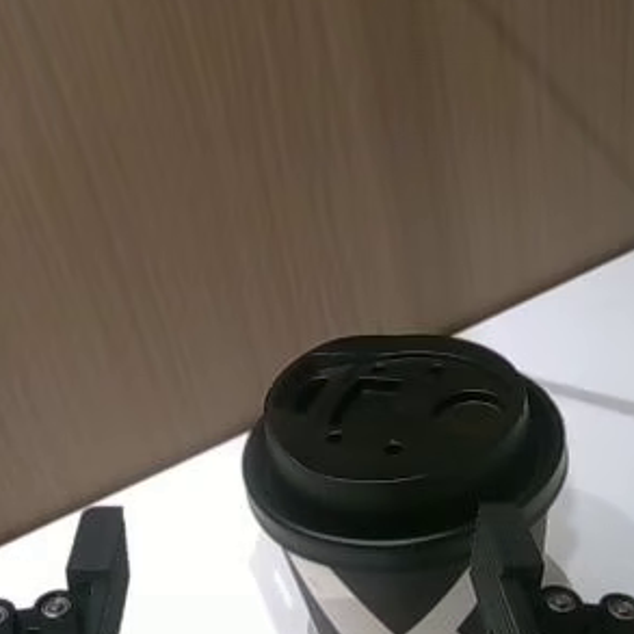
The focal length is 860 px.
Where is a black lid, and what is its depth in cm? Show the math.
Position in the image: (386, 433)
Edges: (246, 455), (561, 433)
Apparent span = sqrt((561 - 246)^2 + (455 - 433)^2) = 316 px
Physical span: about 8.1 cm
Distance = focal length * physical span / apparent span = 860 * 8.1 / 316 = 22.0 cm
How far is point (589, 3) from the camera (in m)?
0.422
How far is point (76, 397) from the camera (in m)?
0.380
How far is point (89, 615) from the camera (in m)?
0.162
